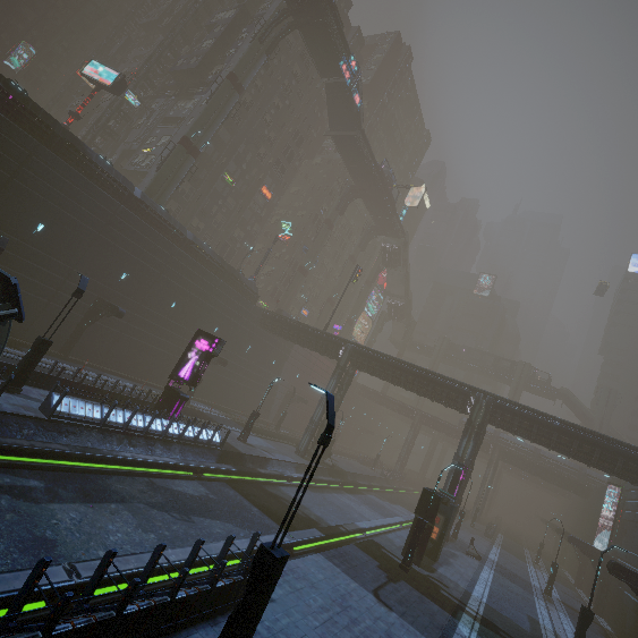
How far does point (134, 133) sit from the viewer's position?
154 ft

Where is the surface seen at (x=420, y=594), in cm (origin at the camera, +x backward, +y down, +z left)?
(-1645, 1212, -455)

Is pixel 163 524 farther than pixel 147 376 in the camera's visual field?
No

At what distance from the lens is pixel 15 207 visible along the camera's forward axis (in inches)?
945

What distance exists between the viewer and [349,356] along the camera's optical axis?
37.7 m

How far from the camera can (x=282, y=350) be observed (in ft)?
164

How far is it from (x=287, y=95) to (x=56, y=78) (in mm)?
51159

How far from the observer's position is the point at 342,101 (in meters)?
45.6

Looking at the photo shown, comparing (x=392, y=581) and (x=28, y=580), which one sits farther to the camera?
(x=392, y=581)

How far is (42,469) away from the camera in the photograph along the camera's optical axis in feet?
45.0

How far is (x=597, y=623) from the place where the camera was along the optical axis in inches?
1113

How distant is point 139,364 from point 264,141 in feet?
110

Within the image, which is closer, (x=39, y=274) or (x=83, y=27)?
(x=39, y=274)

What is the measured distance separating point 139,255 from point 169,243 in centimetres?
281

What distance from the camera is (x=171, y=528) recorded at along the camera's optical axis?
46.3 feet

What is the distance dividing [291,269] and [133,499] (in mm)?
49513

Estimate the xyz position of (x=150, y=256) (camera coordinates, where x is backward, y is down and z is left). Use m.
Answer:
(-31.67, -5.47, 14.48)

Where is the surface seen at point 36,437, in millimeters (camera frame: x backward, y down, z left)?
(-14793, 4555, 10901)

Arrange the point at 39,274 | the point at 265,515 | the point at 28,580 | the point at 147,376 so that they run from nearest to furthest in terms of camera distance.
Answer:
the point at 28,580 → the point at 265,515 → the point at 39,274 → the point at 147,376

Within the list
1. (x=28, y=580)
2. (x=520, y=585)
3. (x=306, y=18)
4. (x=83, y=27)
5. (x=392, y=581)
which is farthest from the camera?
(x=83, y=27)

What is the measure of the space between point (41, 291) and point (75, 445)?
16549 mm

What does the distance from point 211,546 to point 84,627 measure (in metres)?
7.05

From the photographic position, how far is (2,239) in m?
20.5
